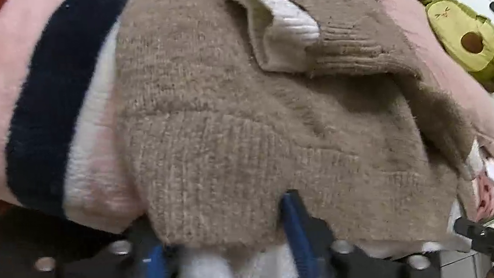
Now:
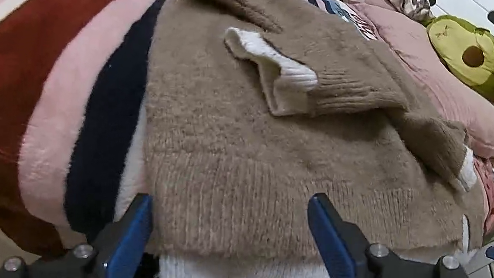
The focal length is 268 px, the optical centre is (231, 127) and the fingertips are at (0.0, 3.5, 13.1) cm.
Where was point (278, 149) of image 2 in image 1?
[279, 107]
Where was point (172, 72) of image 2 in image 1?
[147, 12]
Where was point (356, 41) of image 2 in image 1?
out of view
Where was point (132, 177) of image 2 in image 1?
[85, 148]
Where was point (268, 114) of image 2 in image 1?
[258, 69]
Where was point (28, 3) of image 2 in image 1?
out of view
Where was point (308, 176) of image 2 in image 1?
[314, 143]
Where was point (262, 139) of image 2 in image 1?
[259, 94]
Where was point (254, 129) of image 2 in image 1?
[249, 82]
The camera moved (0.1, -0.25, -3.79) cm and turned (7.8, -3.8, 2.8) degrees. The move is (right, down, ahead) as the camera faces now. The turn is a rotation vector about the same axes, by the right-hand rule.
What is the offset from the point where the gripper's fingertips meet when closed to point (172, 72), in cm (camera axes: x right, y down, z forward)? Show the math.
Same point in image 1: (147, 12)
Lens distortion: too large to triangulate
Depth ~ 16.1 cm
Right of the camera ~ -3.7 cm
Down from the camera ~ -3.4 cm
From the fingertips = (right, down, depth) - fingertips = (-3.7, -3.4, 16.1) - (0.0, 3.5, 13.1) = (-3.7, -6.9, 3.0) cm
Would closing now pinch that exact spot? no
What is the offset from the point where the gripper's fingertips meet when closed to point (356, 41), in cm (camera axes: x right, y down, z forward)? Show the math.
Same point in image 1: out of view, so can't triangulate
Depth ~ 23.7 cm
Right of the camera ~ 12.5 cm
Down from the camera ~ -8.5 cm
From the fingertips = (right, down, depth) - fingertips = (12.5, -8.5, 23.7) - (0.0, 3.5, 13.1) = (12.5, -12.0, 10.6) cm
Would closing now pinch that exact spot? no
